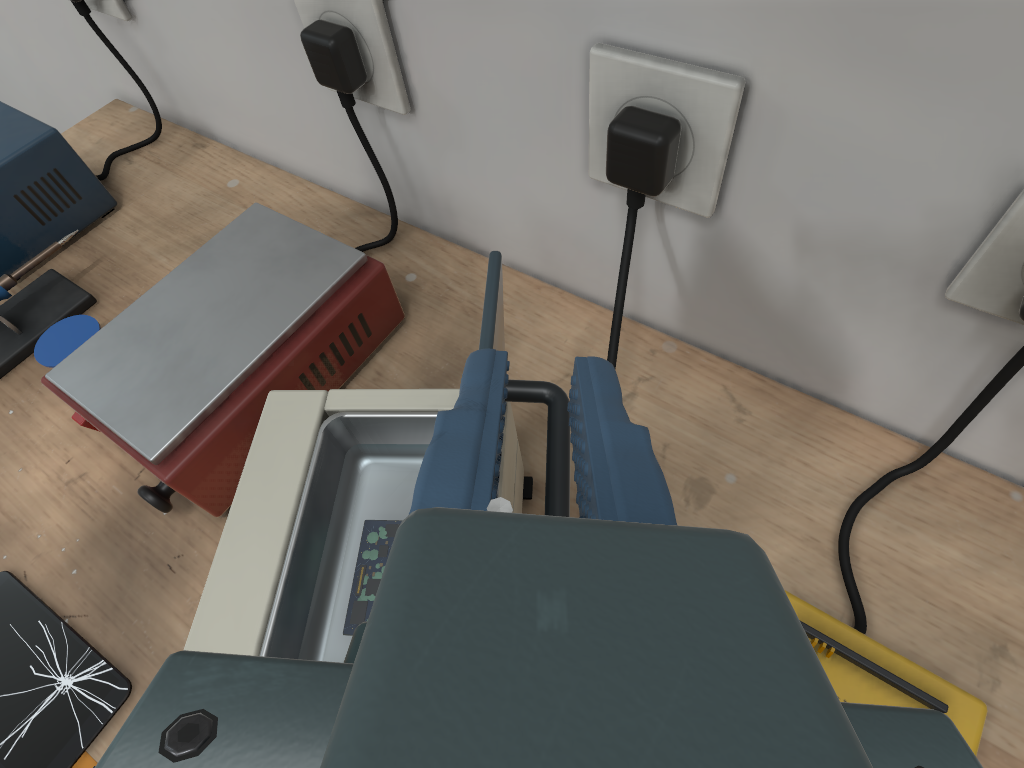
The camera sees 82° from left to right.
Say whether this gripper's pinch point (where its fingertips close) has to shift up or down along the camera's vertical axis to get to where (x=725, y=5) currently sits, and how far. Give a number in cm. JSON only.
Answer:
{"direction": "up", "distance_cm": 17.2}

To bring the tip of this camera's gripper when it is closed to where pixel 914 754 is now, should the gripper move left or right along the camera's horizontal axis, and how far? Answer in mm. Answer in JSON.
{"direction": "right", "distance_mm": 30}

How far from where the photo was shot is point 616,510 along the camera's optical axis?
103 mm

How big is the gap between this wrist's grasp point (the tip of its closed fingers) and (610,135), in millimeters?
203

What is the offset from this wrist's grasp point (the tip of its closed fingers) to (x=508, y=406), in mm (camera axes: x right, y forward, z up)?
(-10, 153, -14)

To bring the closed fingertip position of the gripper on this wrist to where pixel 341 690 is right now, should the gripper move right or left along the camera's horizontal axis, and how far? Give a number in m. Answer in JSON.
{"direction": "left", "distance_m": 0.025}

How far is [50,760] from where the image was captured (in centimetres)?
34.2

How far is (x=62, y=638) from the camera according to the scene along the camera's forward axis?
0.380 meters

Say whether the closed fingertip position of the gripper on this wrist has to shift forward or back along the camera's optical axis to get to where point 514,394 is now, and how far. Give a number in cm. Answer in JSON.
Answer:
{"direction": "forward", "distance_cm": 3.9}

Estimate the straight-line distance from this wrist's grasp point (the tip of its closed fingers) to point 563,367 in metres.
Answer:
0.292

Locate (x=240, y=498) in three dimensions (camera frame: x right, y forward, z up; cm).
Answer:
(-14.0, 30.2, -5.9)

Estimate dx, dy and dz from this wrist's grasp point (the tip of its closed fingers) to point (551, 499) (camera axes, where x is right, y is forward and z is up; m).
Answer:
(0.005, 0.017, -0.038)

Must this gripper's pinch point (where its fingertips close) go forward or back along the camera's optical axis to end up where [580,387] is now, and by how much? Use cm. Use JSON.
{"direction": "back", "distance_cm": 2.2}

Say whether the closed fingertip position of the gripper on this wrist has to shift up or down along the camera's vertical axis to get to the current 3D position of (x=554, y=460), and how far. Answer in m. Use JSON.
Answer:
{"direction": "down", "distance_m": 0.026}

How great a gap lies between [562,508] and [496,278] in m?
0.089

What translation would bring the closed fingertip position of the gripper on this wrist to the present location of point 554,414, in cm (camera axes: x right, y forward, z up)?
(0.7, 3.3, -1.2)

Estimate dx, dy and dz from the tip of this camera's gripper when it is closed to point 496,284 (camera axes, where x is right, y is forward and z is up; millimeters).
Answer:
(-14, 50, 36)

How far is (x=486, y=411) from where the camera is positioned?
0.132 metres
